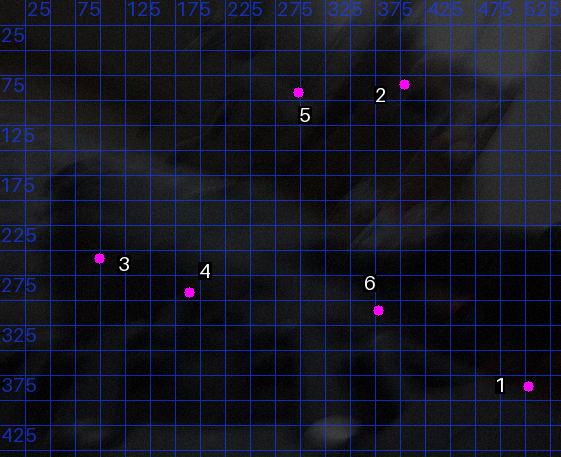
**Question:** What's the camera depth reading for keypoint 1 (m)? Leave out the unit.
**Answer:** 0.177

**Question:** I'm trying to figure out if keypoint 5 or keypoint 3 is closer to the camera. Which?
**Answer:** keypoint 3

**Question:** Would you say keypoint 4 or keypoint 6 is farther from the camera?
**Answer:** keypoint 6

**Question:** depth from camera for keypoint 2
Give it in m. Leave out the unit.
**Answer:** 2.468

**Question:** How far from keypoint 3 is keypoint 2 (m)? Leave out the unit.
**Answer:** 2.622

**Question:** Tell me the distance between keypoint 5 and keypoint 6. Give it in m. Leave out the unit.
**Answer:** 2.314

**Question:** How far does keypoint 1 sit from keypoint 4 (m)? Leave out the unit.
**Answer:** 0.175

